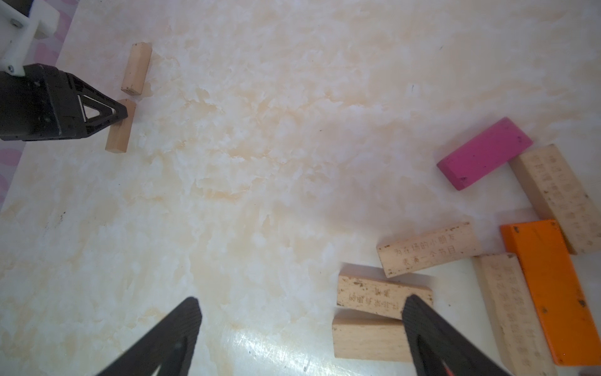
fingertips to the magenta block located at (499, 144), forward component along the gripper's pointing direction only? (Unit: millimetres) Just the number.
110
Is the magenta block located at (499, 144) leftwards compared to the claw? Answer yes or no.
no
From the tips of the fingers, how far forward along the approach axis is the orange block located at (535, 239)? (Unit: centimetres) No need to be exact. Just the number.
6
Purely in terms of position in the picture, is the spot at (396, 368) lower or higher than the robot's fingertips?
lower
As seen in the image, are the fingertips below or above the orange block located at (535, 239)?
below
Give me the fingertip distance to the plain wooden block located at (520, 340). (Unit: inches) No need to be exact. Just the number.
7
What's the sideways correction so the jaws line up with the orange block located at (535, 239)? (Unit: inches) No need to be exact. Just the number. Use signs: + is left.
-7
